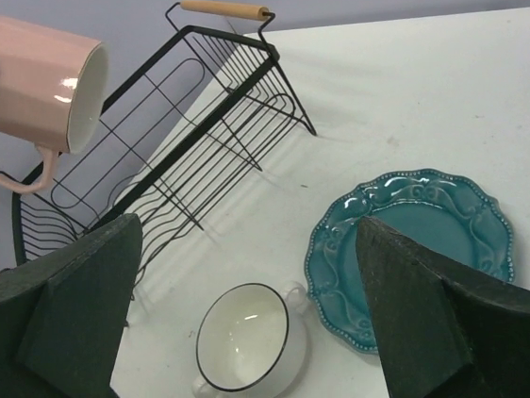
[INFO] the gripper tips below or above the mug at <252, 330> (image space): above
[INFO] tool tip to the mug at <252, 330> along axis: 3 inches
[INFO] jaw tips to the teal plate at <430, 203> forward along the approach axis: 7 inches
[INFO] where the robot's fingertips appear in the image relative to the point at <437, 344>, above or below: above
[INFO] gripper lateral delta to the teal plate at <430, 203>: 7 inches right
